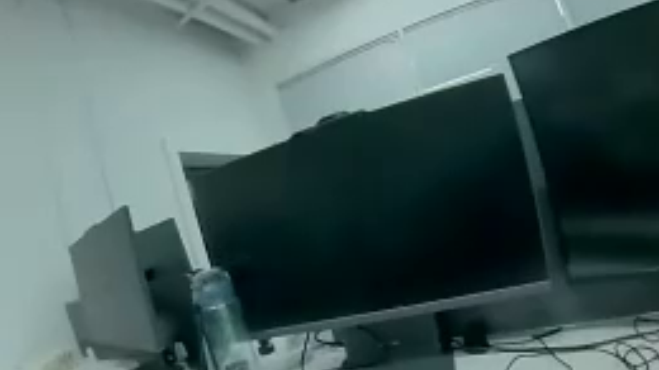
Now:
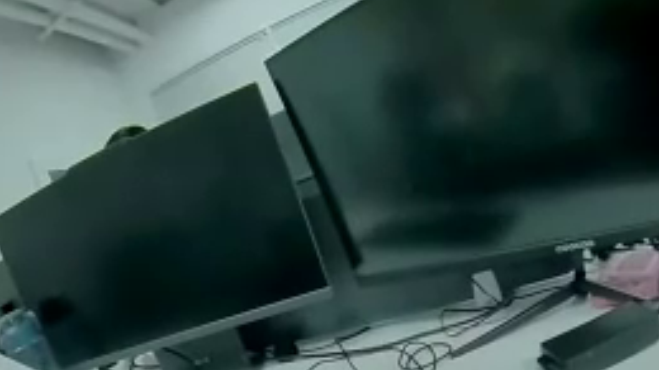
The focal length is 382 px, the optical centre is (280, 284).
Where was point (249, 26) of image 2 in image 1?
[380, 28]
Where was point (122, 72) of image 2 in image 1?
[250, 64]
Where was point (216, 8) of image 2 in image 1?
[348, 9]
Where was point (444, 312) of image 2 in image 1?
[637, 321]
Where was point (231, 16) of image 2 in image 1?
[363, 17]
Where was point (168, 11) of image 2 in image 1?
[299, 8]
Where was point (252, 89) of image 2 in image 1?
[487, 84]
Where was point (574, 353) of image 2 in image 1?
out of view
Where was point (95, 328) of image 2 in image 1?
[294, 296]
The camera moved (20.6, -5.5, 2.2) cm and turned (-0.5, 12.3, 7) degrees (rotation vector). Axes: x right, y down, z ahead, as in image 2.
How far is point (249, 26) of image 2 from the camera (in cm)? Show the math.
Same point in image 1: (380, 28)
Lens distortion: too large to triangulate
Depth ~ 273.1 cm
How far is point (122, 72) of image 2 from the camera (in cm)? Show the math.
Same point in image 1: (250, 64)
Lens distortion: too large to triangulate
Depth ~ 312.4 cm
